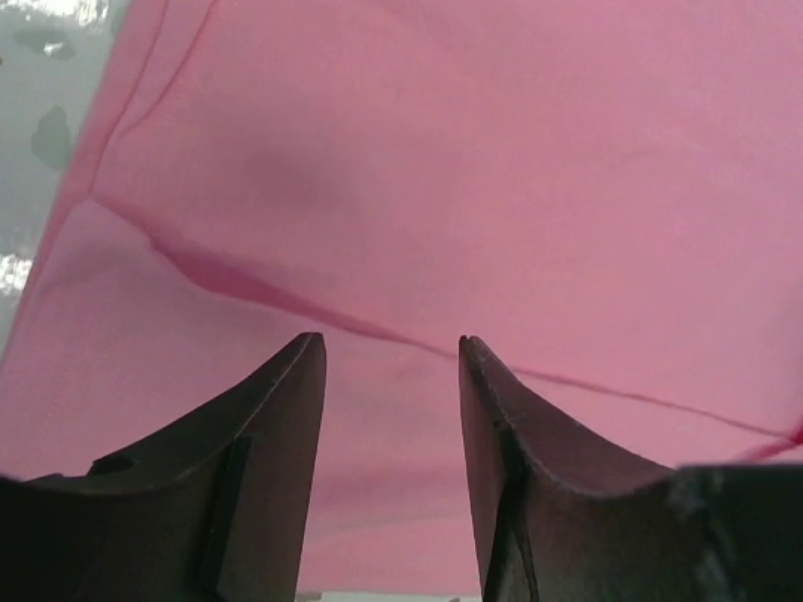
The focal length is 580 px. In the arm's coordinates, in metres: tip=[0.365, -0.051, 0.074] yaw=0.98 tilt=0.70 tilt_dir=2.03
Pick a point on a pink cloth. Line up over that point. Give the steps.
Pink cloth: pixel (569, 125)
Spot straight below the gripper: (326, 277)
Error right in the image: about 0.100 m
Error up in the image: about 0.052 m
Image right, in the arm's axes = (cos(yaw), sin(yaw)) = (cos(0.98), sin(0.98)) = (0.557, 0.830)
Image up, in the arm's axes = (-sin(yaw), cos(yaw)) = (-0.830, 0.557)
Move = error right * image right + error up * image up = 0.100 * (0.557, 0.830) + 0.052 * (-0.830, 0.557) = (0.013, 0.112) m
New position = tip + move = (0.365, -0.051) + (0.013, 0.112) = (0.378, 0.061) m
Distance to move = sqrt(0.013^2 + 0.112^2) = 0.113 m
Already lined up (within 0.02 m)? 0.113 >= 0.02, so no
